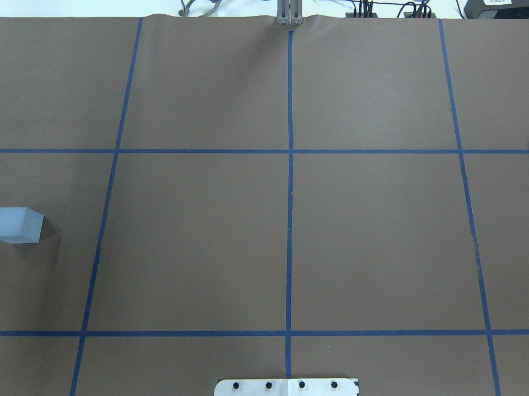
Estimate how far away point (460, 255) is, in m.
0.818
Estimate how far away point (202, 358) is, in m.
0.740
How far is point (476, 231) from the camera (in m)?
0.835
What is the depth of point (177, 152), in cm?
89.6
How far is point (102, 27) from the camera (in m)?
1.026
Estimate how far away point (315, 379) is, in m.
0.715
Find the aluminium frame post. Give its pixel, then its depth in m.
(289, 12), 0.986 m
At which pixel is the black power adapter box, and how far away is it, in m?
(474, 9), 1.141 m
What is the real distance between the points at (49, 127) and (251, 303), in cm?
63.9
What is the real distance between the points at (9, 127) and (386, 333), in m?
0.969
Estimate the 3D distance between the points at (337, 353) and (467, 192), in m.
0.452
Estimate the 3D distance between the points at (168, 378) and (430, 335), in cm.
51.2
